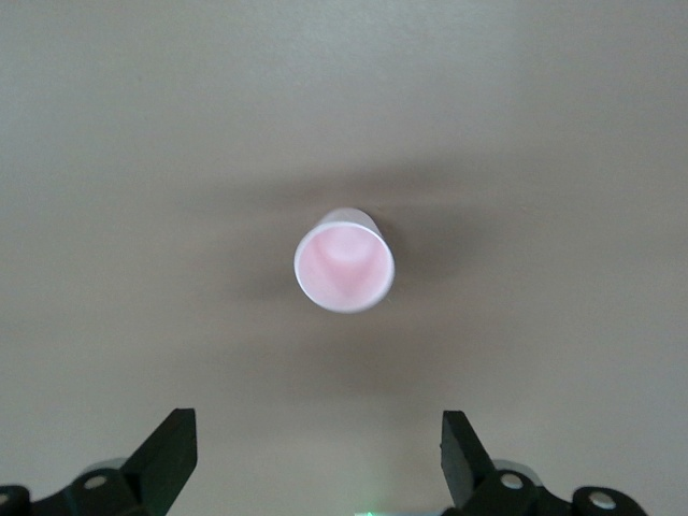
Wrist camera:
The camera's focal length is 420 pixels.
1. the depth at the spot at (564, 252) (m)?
0.403m.
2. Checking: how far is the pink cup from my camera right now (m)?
0.402m.
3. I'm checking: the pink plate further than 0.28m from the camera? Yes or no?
The camera can't see the pink plate from here.
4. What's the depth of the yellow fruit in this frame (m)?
This photo doesn't show any yellow fruit.
